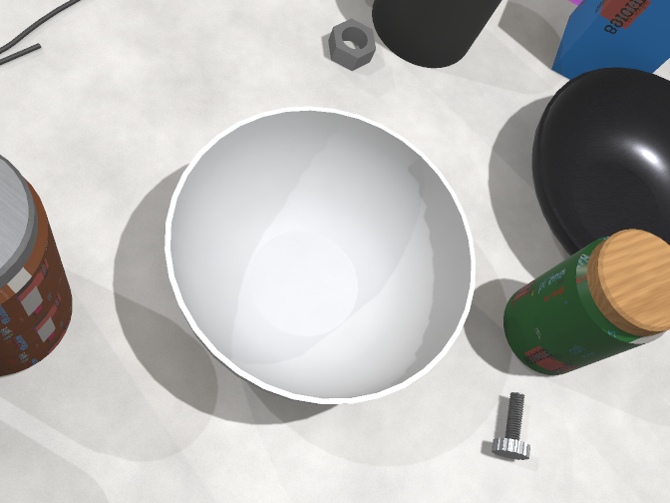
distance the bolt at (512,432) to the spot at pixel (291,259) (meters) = 0.185
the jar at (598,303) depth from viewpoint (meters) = 0.389
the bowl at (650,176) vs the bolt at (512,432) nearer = bolt
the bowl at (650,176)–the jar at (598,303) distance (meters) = 0.234
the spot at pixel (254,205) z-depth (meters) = 0.460
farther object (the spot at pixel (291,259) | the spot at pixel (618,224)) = spot at pixel (618,224)
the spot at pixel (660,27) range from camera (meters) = 0.516
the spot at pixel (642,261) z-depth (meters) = 0.394
